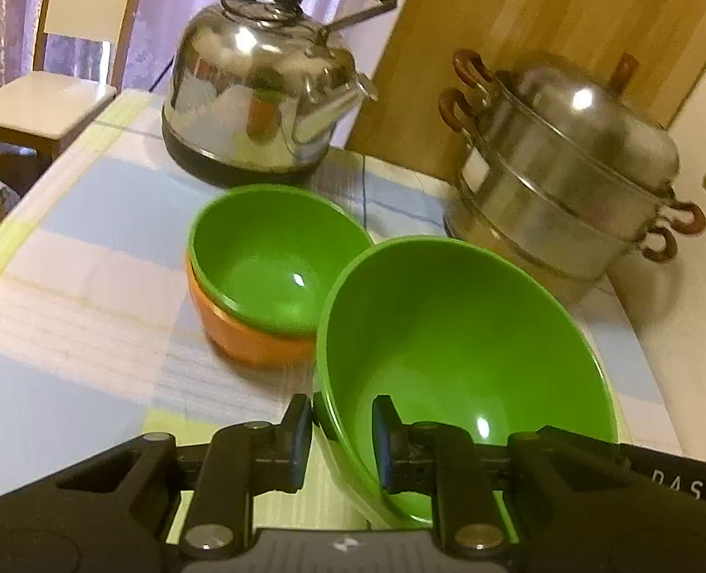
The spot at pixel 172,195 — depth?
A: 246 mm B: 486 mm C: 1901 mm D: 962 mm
B
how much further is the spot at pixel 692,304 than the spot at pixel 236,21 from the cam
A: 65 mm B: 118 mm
B
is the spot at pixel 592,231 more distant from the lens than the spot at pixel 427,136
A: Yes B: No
B
